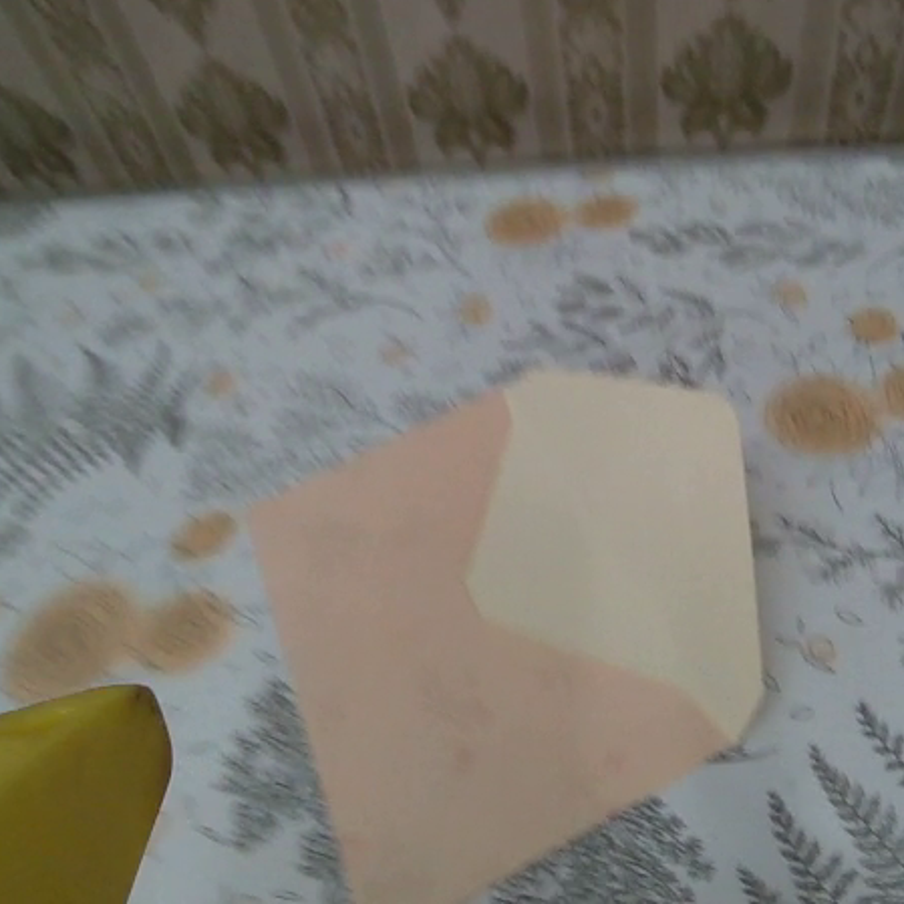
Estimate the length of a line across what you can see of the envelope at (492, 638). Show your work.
Real size ≈ 15.0 cm
Edges: (296, 693), (754, 566)
Size in the image = √((754 − 296)² + (693 − 566)²) = 475 px
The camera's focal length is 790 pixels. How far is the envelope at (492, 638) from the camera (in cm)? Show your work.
Depth = focal length × real size / size in the image = 790 × 15.0 / 475 = 24.9 cm
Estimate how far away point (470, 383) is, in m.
0.329
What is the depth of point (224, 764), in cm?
23.7
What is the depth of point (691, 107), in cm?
43.4
